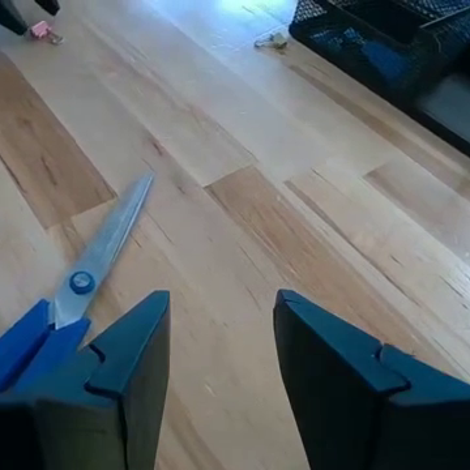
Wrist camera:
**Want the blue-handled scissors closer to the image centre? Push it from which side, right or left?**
left

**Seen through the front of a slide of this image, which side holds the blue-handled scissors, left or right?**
left

